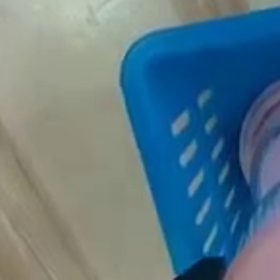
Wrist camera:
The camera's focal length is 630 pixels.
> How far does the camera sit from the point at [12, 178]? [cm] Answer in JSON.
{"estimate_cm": 19.1}
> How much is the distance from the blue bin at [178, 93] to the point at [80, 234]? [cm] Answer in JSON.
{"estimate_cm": 7.1}
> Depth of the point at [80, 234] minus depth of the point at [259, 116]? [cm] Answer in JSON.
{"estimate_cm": 3.4}
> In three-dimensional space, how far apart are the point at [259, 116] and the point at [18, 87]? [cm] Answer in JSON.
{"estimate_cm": 6.7}
